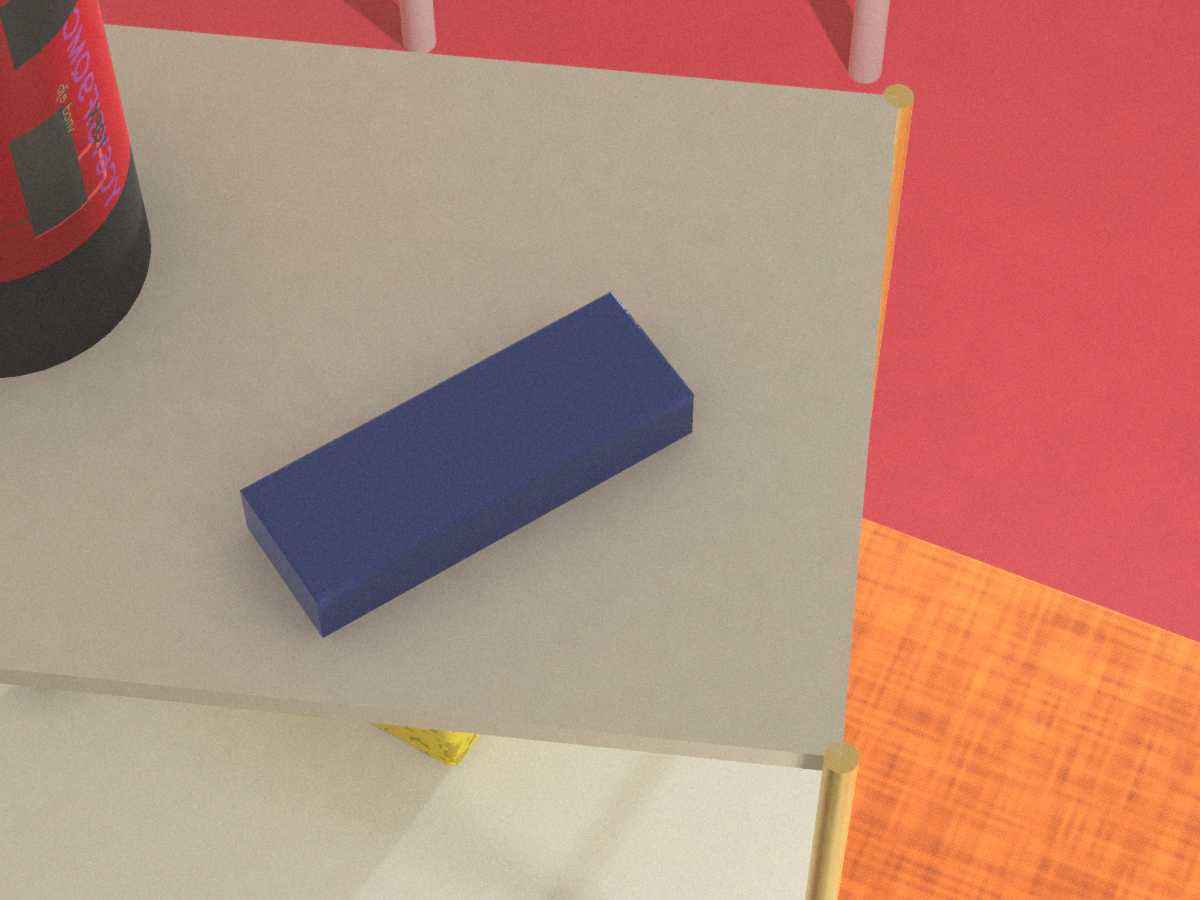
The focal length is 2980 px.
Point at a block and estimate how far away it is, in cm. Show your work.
Pixel: (467, 462)
Edges: (275, 567), (660, 353)
Span in pixels = √((660 - 275)² + (567 - 353)²) = 440 px
Physical span ≈ 10.8 cm
Distance = focal length × physical span / span in pixels = 2980 × 10.8 / 440 = 73.1 cm
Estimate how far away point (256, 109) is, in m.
0.80
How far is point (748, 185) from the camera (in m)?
0.78
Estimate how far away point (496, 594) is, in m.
0.72
